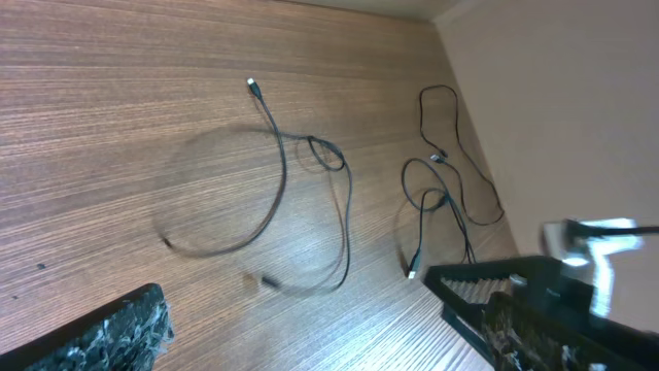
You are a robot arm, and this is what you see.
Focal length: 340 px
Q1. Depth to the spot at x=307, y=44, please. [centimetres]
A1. 51.2 cm

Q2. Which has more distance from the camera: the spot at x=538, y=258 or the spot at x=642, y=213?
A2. the spot at x=642, y=213

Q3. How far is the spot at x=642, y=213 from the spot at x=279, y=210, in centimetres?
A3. 67.5 cm

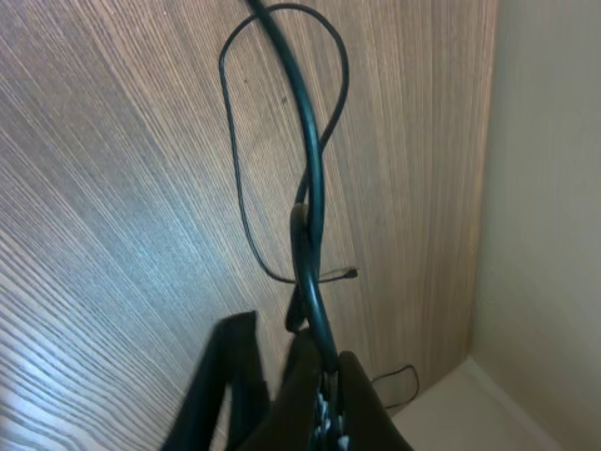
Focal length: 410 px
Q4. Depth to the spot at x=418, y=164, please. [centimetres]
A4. 49.6 cm

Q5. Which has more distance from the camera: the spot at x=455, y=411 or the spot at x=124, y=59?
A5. the spot at x=455, y=411

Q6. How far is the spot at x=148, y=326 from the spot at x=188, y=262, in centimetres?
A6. 8.3 cm

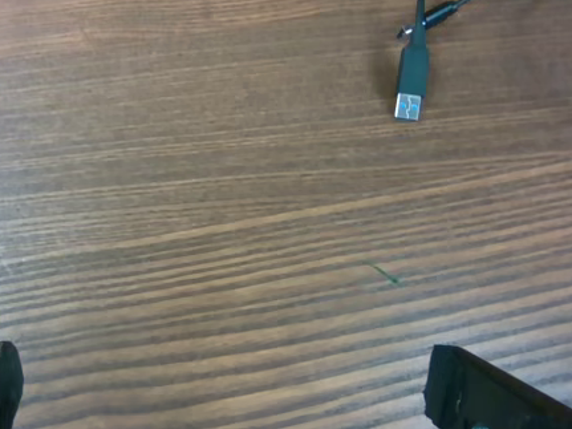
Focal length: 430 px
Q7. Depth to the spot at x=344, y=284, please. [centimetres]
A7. 19.8 cm

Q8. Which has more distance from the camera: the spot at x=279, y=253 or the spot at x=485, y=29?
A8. the spot at x=485, y=29

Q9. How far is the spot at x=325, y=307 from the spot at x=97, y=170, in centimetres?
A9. 12.6 cm

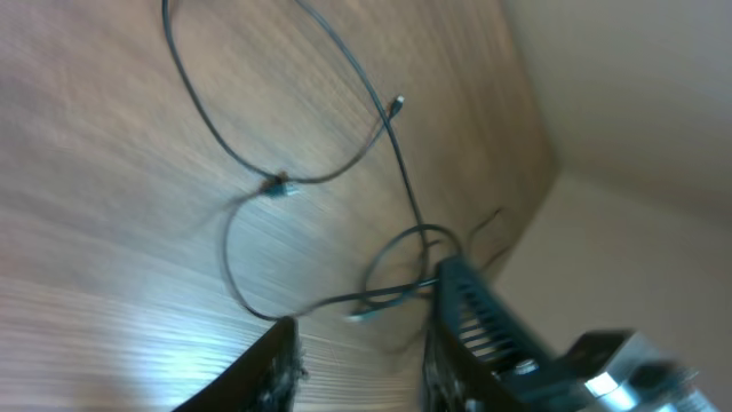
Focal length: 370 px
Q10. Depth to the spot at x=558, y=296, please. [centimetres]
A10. 76.0 cm

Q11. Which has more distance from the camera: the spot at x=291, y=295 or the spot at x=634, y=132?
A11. the spot at x=634, y=132

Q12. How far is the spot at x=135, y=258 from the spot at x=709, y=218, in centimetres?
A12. 89.7 cm

